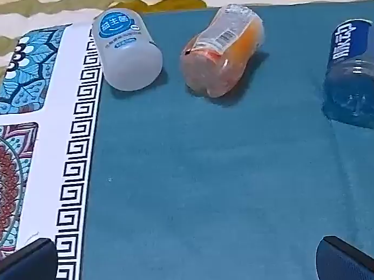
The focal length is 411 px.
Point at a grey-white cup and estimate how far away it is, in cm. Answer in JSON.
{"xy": [127, 52], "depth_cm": 37.5}
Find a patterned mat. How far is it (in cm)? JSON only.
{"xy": [16, 153], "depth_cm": 38.8}
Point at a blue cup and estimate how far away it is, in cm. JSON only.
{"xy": [357, 69], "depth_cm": 32.3}
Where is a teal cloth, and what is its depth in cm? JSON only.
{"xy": [223, 184], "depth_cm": 34.7}
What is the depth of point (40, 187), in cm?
36.2
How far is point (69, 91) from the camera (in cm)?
42.7
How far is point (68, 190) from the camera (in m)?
0.358
